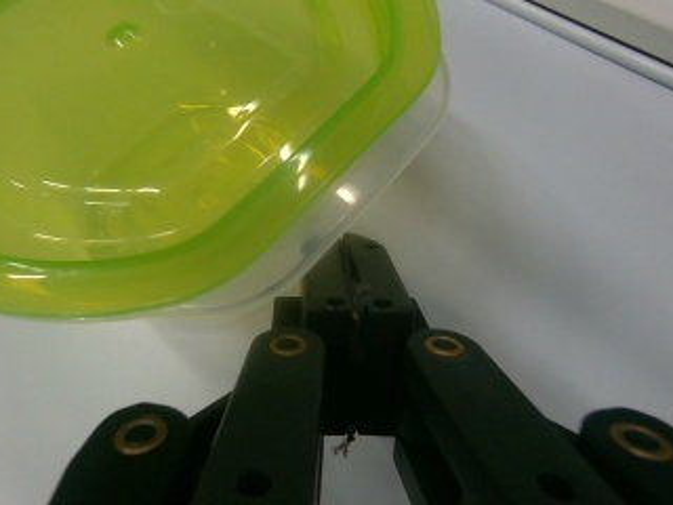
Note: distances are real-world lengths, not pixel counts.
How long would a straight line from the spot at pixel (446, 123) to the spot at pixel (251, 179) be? I get 0.064 meters.
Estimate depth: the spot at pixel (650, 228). 0.129 meters or so.
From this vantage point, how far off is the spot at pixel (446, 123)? The camera is 0.145 meters from the spot at pixel (446, 123).
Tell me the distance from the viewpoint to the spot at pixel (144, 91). The camera is 0.150 meters from the spot at pixel (144, 91).
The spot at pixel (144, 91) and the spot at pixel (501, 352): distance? Best guess: 0.137 meters.
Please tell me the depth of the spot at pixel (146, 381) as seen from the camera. Estimated at 0.110 meters.
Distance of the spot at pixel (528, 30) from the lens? It's roughly 0.161 meters from the lens.
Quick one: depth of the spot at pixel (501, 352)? The camera is 0.114 meters from the spot at pixel (501, 352).
